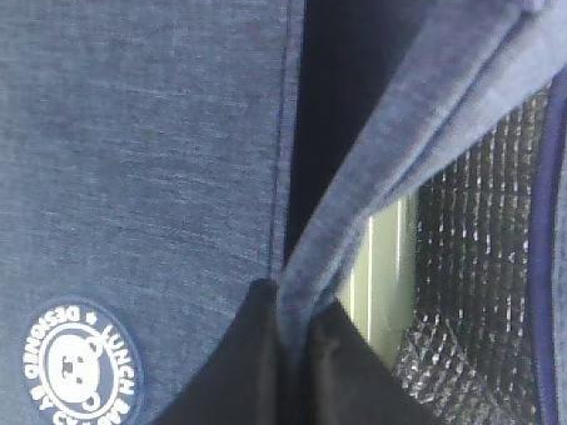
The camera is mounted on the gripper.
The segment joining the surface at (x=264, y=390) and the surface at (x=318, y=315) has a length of 2 cm.
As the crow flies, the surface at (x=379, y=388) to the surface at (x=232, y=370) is 2 cm.
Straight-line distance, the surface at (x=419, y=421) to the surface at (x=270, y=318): 3 cm.
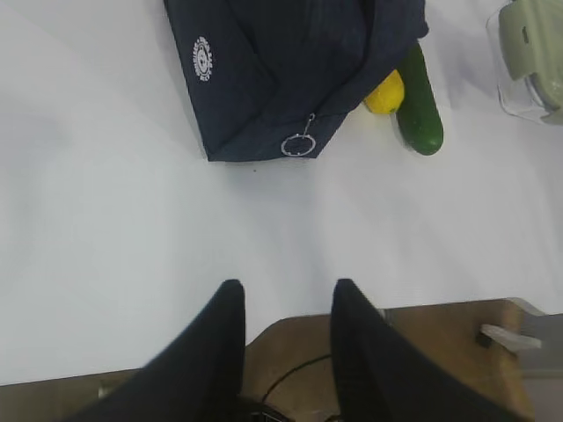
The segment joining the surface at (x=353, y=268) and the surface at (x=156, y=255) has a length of 17 cm.
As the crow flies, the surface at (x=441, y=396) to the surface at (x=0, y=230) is 26 cm.
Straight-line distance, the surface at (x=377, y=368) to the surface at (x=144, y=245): 24 cm.
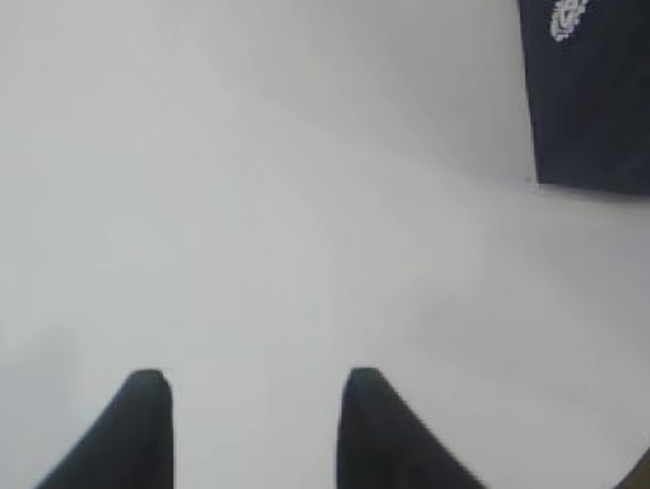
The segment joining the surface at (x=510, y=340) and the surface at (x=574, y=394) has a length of 3 cm.
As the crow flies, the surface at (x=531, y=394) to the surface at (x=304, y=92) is 20 cm.
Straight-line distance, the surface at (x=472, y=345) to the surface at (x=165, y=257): 15 cm.
